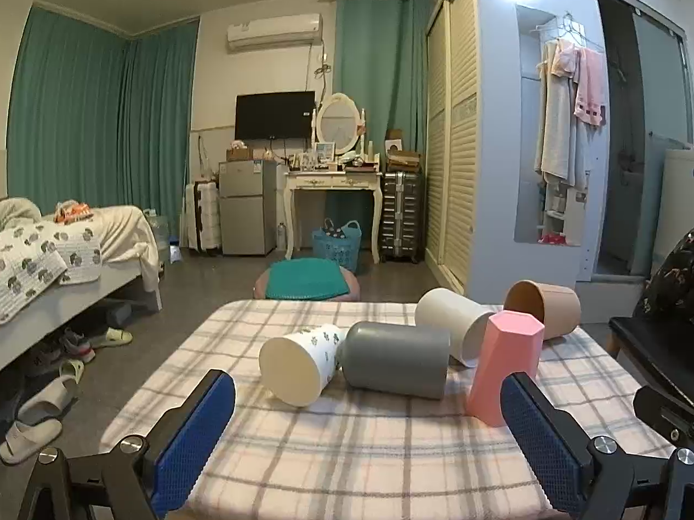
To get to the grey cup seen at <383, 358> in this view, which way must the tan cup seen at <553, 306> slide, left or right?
Left.

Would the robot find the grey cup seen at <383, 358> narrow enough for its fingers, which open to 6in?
Yep.

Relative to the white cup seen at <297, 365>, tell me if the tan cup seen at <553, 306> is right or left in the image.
Right.

